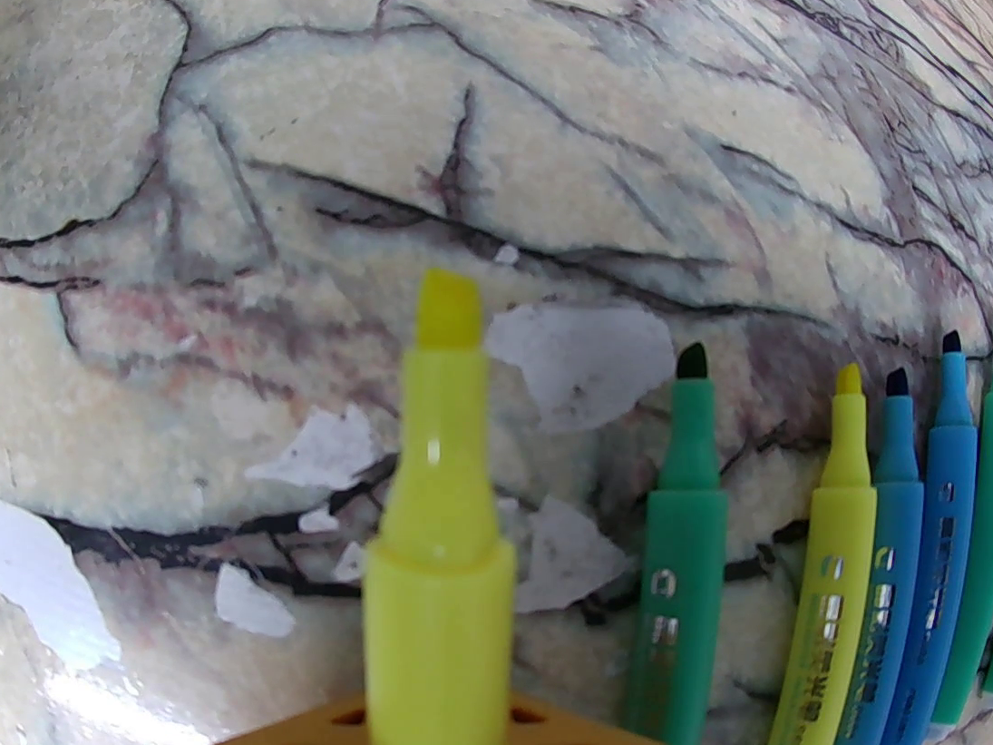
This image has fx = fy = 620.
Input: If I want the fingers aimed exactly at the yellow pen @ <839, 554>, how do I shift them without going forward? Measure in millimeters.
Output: right: 75mm; up: 8mm
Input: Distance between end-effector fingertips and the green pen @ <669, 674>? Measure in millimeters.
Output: 37mm
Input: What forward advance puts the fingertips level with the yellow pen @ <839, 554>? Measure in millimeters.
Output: 9mm
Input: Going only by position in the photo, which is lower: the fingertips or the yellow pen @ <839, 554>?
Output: the fingertips
